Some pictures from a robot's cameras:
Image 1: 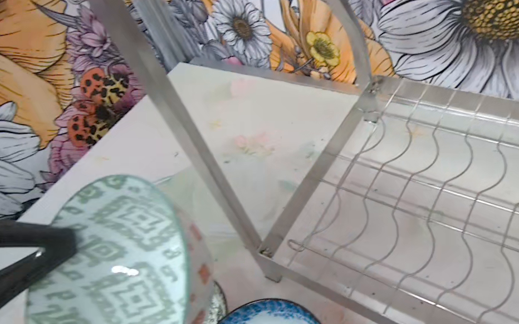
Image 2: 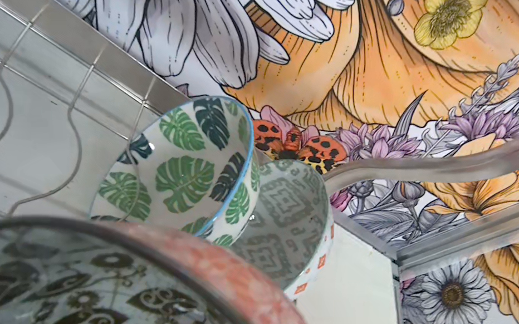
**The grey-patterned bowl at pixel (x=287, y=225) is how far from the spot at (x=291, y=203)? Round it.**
0.02 m.

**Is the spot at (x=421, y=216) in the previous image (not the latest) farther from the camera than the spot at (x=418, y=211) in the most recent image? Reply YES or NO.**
NO.

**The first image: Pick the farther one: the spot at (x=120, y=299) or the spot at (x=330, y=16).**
The spot at (x=330, y=16).

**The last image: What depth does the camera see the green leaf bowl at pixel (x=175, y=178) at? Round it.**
0.31 m.

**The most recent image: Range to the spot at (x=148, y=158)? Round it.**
0.30 m.

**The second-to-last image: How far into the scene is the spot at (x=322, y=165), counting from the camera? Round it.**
0.44 m.

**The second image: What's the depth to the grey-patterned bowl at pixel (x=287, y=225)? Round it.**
0.32 m.

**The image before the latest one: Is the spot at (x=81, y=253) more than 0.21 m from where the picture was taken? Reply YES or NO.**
YES.

